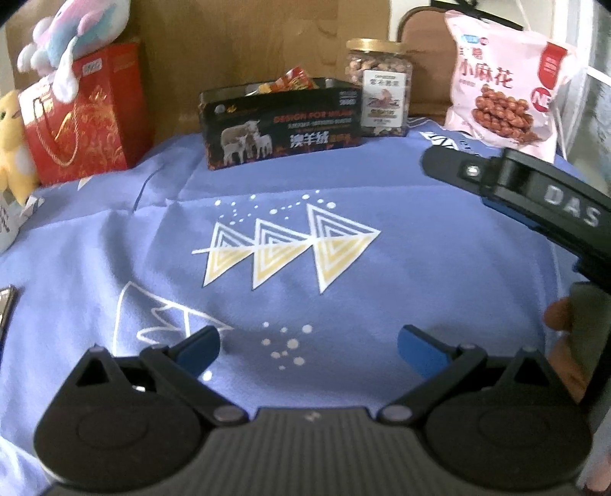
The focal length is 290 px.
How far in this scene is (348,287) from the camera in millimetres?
188

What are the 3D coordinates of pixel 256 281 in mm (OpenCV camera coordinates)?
(-39, 13, 192)

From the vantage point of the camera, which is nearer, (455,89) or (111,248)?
(111,248)

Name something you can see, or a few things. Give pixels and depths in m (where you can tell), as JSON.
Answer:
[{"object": "plush toy", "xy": [72, 34]}, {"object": "black tin", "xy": [280, 122], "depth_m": 0.300}, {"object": "red gift bag", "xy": [80, 114]}]

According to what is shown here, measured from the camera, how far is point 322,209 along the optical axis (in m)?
0.245

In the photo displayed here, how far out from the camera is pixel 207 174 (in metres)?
0.301

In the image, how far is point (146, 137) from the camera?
1.256 ft

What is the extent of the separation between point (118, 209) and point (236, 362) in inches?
9.05

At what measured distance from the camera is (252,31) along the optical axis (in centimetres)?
33.3

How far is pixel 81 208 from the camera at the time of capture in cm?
26.7

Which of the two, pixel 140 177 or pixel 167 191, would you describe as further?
pixel 140 177

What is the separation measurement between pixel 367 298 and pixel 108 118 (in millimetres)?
404

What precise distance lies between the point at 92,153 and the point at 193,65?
216 millimetres

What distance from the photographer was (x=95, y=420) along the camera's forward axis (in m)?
0.045

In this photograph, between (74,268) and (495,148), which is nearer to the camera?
(74,268)

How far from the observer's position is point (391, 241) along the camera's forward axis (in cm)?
21.7

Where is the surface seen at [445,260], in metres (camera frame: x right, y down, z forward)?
(0.102, -0.001, 0.202)

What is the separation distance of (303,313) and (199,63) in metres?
0.442
